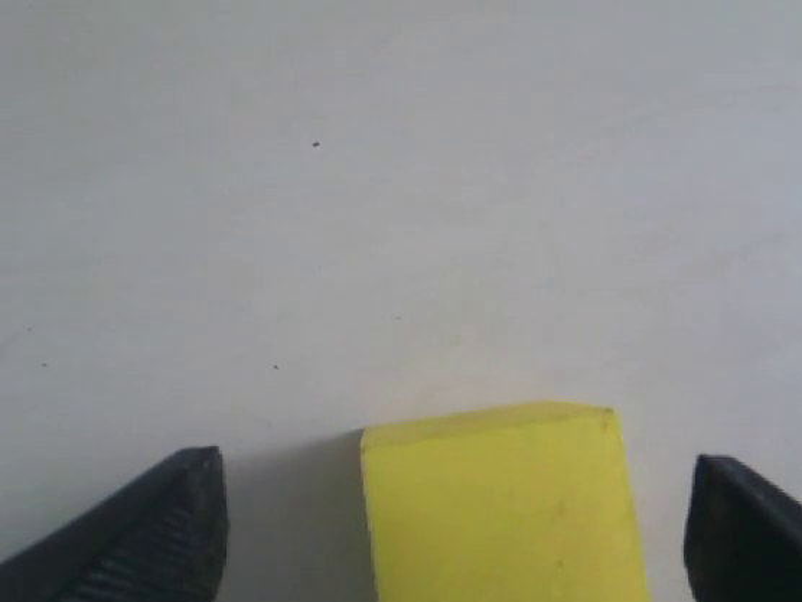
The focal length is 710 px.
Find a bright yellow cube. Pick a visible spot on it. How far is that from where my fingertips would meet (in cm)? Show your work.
Where the fingertips would meet: at (468, 503), depth ≈ 12.0 cm
Bright yellow cube: at (505, 527), depth ≈ 16.0 cm
Forward = object depth − fingertip depth = 16.0 − 12.0 = 4.0 cm
Right of the fingertips ≈ 0.9 cm
Down from the fingertips ≈ 1.6 cm
Straight-line distance = √(forward² + right² + down²) = √(4.0² + 0.9² + 1.6²) = 4.4 cm
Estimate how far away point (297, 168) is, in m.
0.221
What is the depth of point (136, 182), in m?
0.215
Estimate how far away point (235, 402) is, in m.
0.212
